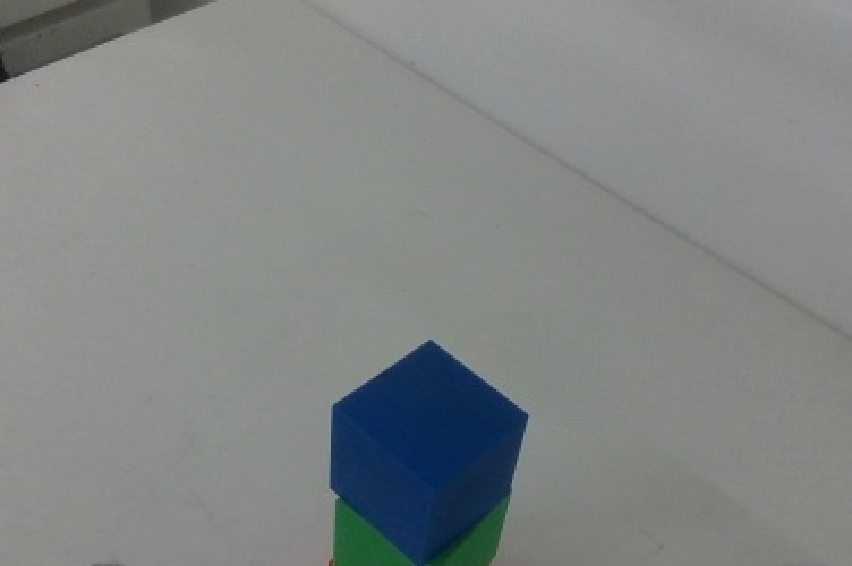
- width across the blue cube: 6.6 centimeters
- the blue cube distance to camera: 34.6 centimeters
